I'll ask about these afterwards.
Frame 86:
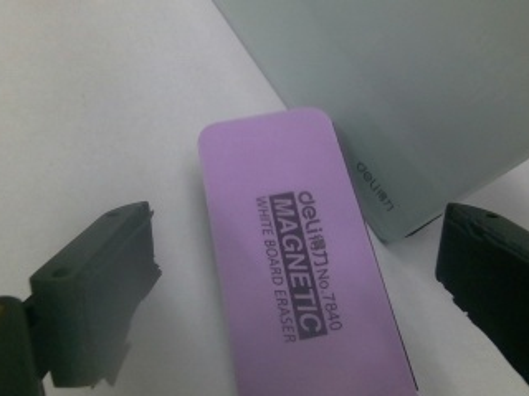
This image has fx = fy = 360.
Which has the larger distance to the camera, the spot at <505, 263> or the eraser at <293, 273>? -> eraser at <293, 273>
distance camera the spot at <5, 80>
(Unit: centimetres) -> 16.8
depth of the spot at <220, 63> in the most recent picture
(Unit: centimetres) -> 17.5
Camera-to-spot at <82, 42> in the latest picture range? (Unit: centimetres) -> 17.7
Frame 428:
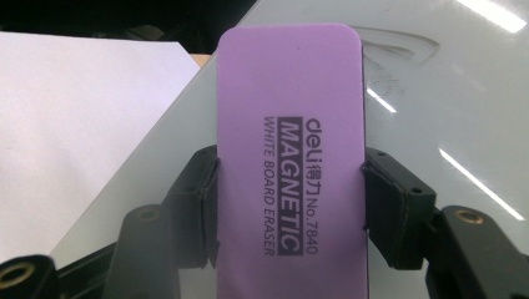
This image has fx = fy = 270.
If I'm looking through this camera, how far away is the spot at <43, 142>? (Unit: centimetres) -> 25.9
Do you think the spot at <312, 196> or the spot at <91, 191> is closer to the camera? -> spot at <312, 196>
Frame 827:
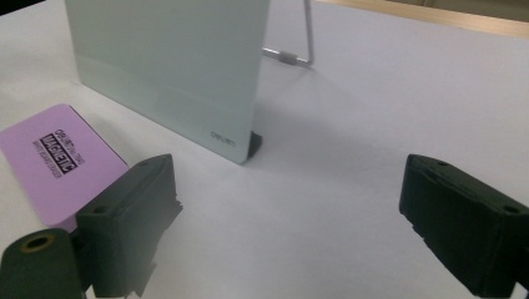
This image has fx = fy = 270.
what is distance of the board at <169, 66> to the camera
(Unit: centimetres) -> 19.8
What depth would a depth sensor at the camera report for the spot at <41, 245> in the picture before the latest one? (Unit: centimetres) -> 20.6
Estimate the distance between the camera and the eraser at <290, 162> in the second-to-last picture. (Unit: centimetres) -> 8.5
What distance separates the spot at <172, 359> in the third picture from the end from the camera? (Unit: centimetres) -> 12.6
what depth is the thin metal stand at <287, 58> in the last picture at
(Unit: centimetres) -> 29.0
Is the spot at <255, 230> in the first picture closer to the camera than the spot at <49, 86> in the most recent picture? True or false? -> true
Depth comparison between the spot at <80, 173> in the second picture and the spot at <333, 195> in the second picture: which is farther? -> spot at <80, 173> in the second picture
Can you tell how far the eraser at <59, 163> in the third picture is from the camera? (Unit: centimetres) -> 16.7
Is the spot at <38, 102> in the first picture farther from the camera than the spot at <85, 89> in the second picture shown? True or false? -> false
